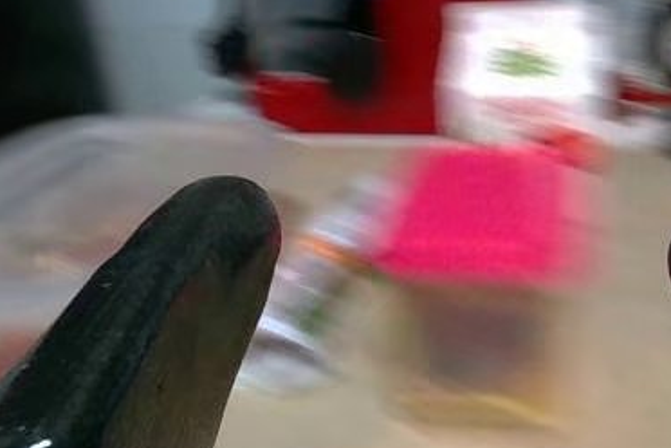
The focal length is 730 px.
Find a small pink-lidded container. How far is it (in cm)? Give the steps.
Position in the image: (475, 248)
Edge pixels: (394, 281), (558, 289)
Apparent span = √((558 - 394)² + (289 - 281)²) = 164 px
Physical span ≈ 4.7 cm
Depth = focal length × physical span / apparent span = 730 × 4.7 / 164 = 20.9 cm
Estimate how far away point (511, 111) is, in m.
0.357
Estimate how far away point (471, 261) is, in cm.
20.6
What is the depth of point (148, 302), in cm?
6.7
